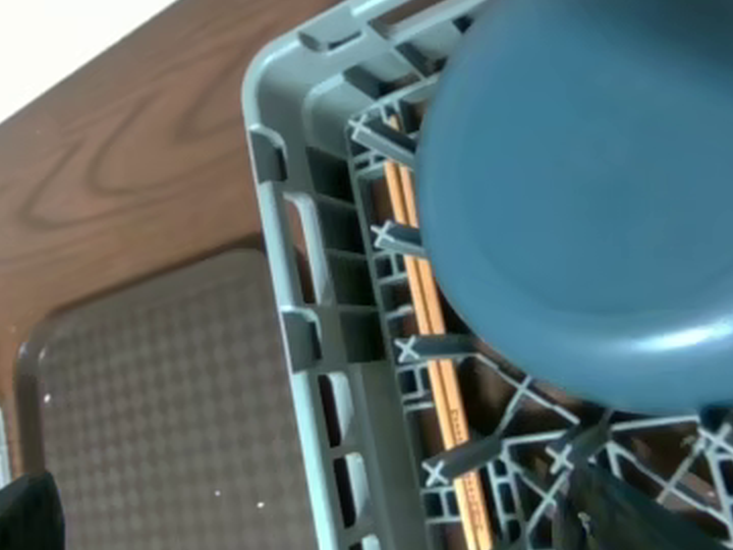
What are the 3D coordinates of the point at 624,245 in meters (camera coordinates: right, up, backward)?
(0.092, 0.011, -0.249)

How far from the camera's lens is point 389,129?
1.253 feet

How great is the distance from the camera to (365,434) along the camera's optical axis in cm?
34.0

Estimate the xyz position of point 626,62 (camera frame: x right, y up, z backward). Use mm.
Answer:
(93, 77, -249)

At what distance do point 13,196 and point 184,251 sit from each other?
0.228 m

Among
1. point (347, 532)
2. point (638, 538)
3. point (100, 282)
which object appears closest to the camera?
point (638, 538)

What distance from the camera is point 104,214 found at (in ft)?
1.726

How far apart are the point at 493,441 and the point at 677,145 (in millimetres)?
171

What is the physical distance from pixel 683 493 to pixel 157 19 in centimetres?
47.7

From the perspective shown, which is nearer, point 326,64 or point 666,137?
point 666,137

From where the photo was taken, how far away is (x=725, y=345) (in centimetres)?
23.7

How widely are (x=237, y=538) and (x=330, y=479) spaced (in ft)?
0.556

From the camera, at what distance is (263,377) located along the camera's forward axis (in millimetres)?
435

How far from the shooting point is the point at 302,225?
389 millimetres

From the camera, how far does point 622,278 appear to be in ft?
0.816

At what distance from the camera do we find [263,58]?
1.102ft

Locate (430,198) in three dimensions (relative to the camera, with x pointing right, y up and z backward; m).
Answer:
(0.027, 0.033, -0.293)

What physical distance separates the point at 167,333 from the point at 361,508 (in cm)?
22.4

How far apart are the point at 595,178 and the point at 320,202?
0.152m

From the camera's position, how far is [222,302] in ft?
1.495

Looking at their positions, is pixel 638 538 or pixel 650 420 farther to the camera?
pixel 650 420

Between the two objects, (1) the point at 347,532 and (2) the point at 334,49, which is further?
(2) the point at 334,49

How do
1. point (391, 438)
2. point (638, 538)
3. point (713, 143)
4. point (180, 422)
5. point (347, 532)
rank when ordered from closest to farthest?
point (638, 538) < point (713, 143) < point (347, 532) < point (391, 438) < point (180, 422)
